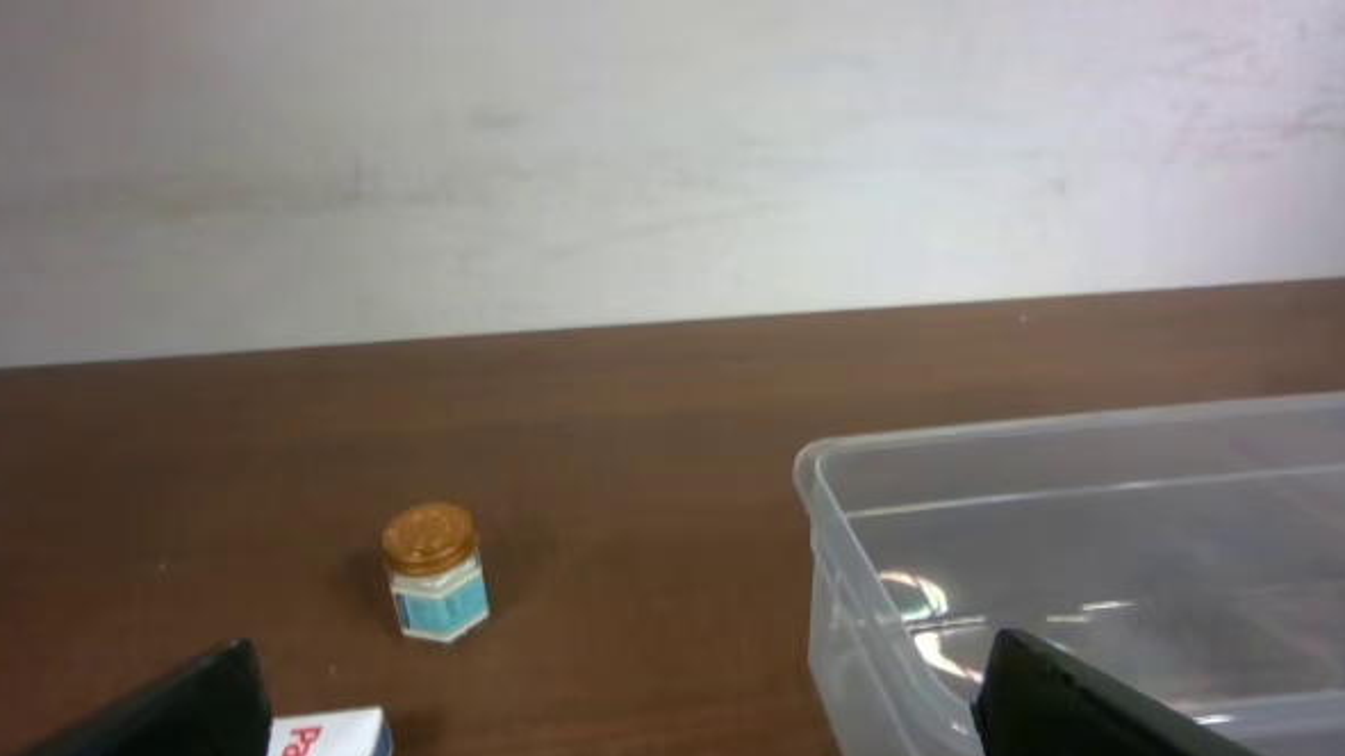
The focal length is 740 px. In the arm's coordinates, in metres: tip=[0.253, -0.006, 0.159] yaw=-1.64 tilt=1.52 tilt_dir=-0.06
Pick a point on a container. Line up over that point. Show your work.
Container: at (433, 543)
Where the gripper would land: below the image
Gap right in the image ≈ -0.086 m
Gap up in the image ≈ 0.173 m
Image right, in the arm's axes = (cos(yaw), sin(yaw)) = (cos(-1.64), sin(-1.64)) = (-0.069, -0.998)
Image up, in the arm's axes = (-sin(yaw), cos(yaw)) = (0.998, -0.069)
Move = gap right × image right + gap up × image up = -0.086 × (-0.069, -0.998) + 0.173 × (0.998, -0.069) = (0.179, 0.074) m
New position = tip + move = (0.253, -0.006) + (0.179, 0.074) = (0.432, 0.068) m
Distance to move = √(0.179² + 0.074²) = 0.194 m
Already lined up (within 0.02 m)? 0.194 ≥ 0.02, so no
